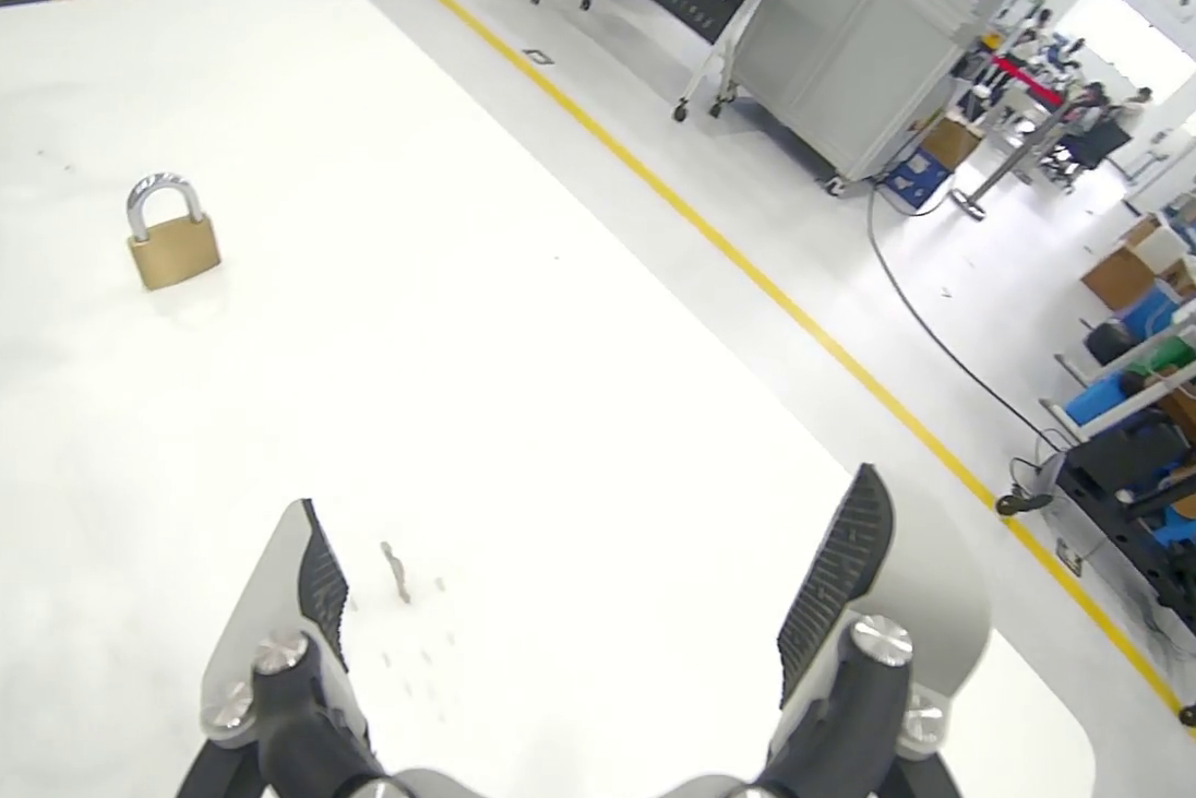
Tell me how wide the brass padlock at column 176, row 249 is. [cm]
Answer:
4.3 centimeters
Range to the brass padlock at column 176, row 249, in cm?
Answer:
28.6 centimeters
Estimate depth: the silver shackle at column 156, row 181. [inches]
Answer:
10.3 inches
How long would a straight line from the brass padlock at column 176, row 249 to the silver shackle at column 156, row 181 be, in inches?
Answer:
1.4 inches
